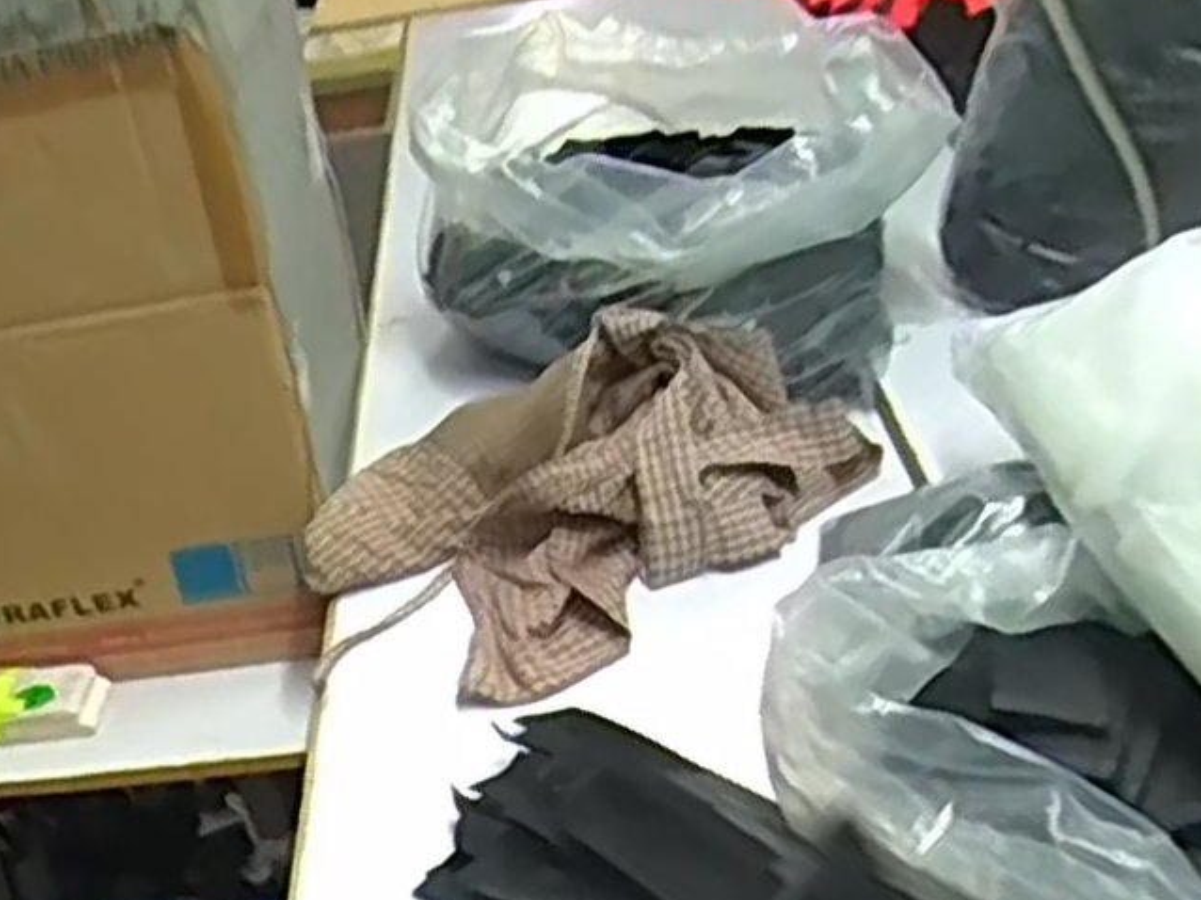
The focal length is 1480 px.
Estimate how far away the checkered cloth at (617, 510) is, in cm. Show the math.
Opposite edges: (320, 596), (737, 324)
Actual size ≈ 33.2 cm
Apparent size = √((737 − 320)² + (596 − 324)²) = 498 px
Distance = focal length × actual size ÷ apparent size = 1480 × 33.2 ÷ 498 = 98.7 cm
